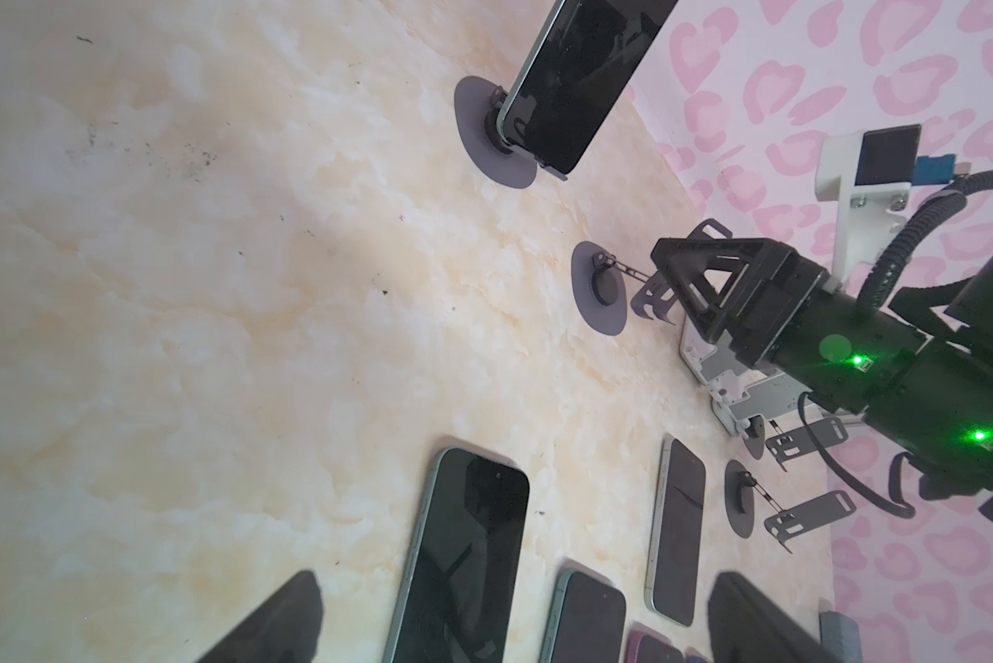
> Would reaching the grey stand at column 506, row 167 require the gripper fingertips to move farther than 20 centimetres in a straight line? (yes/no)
Yes.
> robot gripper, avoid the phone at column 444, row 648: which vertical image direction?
Up.
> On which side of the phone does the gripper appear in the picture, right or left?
Right.
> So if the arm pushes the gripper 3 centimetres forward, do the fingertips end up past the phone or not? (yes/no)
No.
